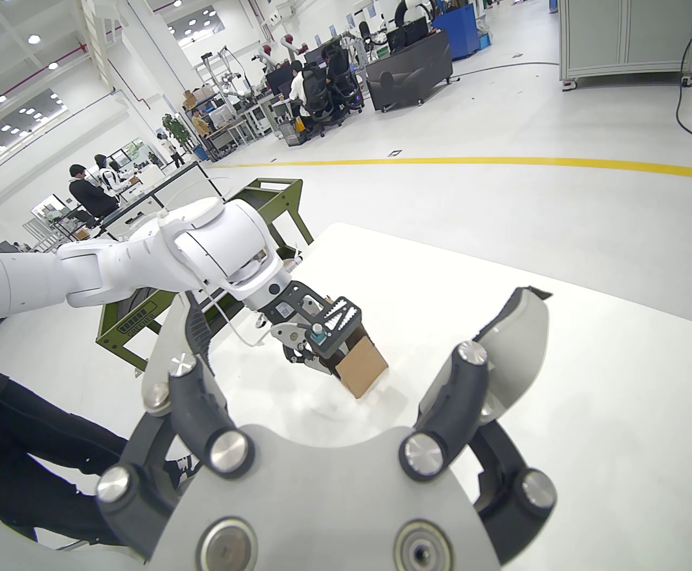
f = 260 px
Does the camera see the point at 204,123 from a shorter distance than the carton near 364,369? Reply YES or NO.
NO
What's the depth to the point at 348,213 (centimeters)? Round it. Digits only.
219
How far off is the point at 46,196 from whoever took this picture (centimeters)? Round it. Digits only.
479
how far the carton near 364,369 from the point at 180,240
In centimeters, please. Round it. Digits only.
33
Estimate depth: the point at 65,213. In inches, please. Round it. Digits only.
183
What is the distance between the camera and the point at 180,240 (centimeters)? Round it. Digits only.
31
